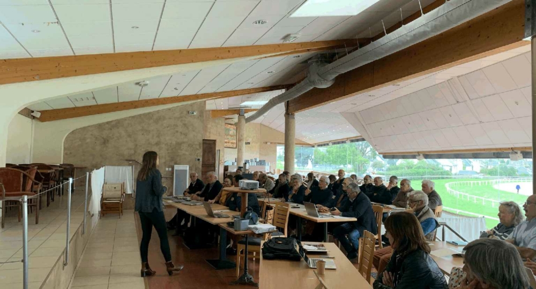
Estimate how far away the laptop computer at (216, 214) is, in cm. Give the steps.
Opposite edges: (203, 201), (228, 217)
Real span: about 43.7 cm
Apparent span = sqrt((228 - 203)^2 + (217 - 201)^2) = 30 px
Focal length: about 390 px
Depth = focal length * real span / apparent span = 390 * 43.7 / 30 = 568.1 cm
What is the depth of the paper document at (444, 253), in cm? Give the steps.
Opposite edges: (430, 254), (461, 252)
Real span: about 29.0 cm
Apparent span = sqrt((461 - 430)^2 + (254 - 252)^2) = 31 px
Depth = focal length * real span / apparent span = 390 * 29.0 / 31 = 364.8 cm
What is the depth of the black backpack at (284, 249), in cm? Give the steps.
Opposite edges: (262, 254), (301, 256)
Real span: about 34.4 cm
Apparent span = sqrt((301 - 262)^2 + (256 - 254)^2) = 39 px
Depth = focal length * real span / apparent span = 390 * 34.4 / 39 = 344.0 cm
